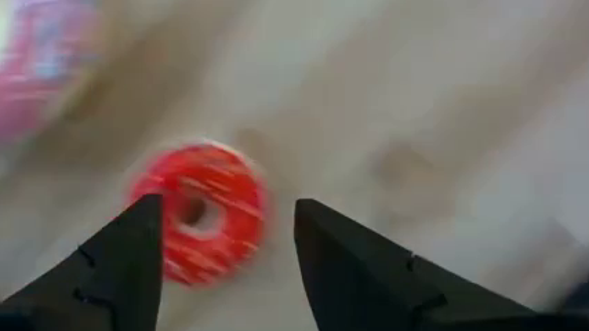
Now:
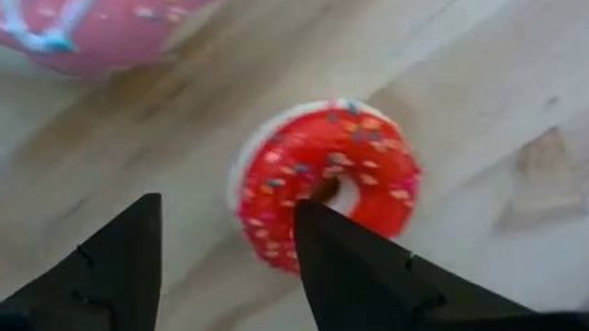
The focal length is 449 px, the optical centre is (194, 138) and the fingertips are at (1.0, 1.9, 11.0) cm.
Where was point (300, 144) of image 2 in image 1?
[162, 175]
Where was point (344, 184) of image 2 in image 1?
[209, 205]
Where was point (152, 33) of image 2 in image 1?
[28, 109]
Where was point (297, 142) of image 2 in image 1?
[161, 174]
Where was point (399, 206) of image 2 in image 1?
[253, 219]
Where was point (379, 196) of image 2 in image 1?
[237, 212]
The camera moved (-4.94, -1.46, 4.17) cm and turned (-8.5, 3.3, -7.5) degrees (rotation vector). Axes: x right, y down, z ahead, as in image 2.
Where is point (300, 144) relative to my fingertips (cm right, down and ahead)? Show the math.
In image 1: (162, 175)
Lens distortion: small
Corrected for the turn = (162, 175) rotated by (8.5, -3.3, 7.5) degrees = (136, 102)
Parallax in x = 136 − 300 = -164 px
Pixels from centre = 136 − 194 = -58 px
Depth = (focal length × move right − pixels from centre × move ahead) / parallax = (449 × (-4.94) − (-58) × 4.17) / (-164) = (-2218.06 − (-241.86)) / (-164) = -1976.2 / (-164) = 12.1 cm
Right of the camera = (x − centre x) × depth / focal length = (300 − 194) × 12.1 / 449 = 2.9 cm
Down from the camera = (y − centre y) × depth / focal length = (144 − 138) × 12.1 / 449 = 0.2 cm
Offset = (right, down, depth) − fingertips = (2.9, 0.2, 12.1) − (1.0, 1.9, 11.0) = (1.9, -1.7, 1.1) cm
Between the fingers? no
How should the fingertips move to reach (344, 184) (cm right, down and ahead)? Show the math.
In image 1: (209, 205)
Lens distortion: small
Corrected for the turn = (209, 205) rotated by (8.5, -3.3, 7.5) degrees = (179, 138)
Parallax in x = 179 − 344 = -165 px
Pixels from centre = 179 − 194 = -15 px
Depth = (focal length × move right − pixels from centre × move ahead) / parallax = (449 × (-4.94) − (-15) × 4.17) / (-165) = (-2218.06 − (-62.55)) / (-165) = -2155.51 / (-165) = 13.1 cm
Right of the camera = (x − centre x) × depth / focal length = (344 − 194) × 13.1 / 449 = 4.4 cm
Down from the camera = (y − centre y) × depth / focal length = (184 − 138) × 13.1 / 449 = 1.3 cm
Offset = (right, down, depth) − fingertips = (4.4, 1.3, 13.1) − (1.0, 1.9, 11.0) = (3.4, -0.6, 2.1) cm
Between the fingers? no
